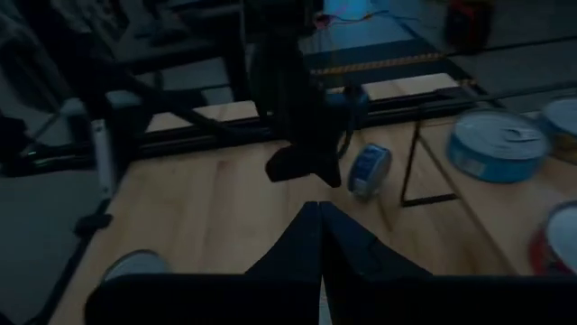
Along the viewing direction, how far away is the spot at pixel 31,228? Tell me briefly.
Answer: About 51.4 centimetres.
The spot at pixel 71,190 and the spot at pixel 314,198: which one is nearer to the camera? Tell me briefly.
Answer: Going with the spot at pixel 314,198.
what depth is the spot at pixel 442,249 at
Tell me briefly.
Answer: 39.5 centimetres from the camera.
